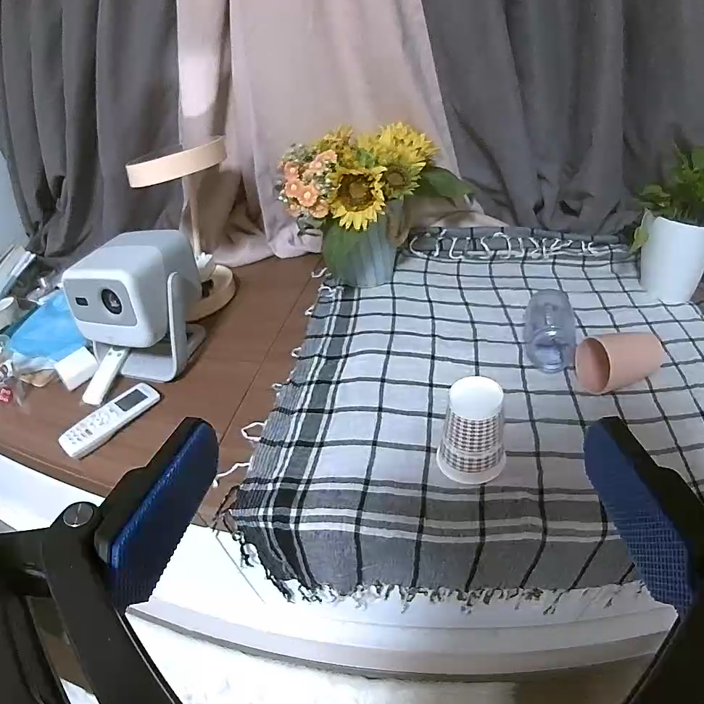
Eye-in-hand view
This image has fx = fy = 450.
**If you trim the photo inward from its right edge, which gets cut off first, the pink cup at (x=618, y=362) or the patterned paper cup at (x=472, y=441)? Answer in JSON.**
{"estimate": "the pink cup"}

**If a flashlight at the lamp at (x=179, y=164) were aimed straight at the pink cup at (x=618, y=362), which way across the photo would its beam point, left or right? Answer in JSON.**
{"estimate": "right"}

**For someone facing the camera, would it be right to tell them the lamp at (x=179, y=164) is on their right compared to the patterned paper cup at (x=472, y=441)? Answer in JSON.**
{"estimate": "yes"}

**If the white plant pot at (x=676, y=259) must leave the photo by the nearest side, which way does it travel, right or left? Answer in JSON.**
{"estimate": "right"}

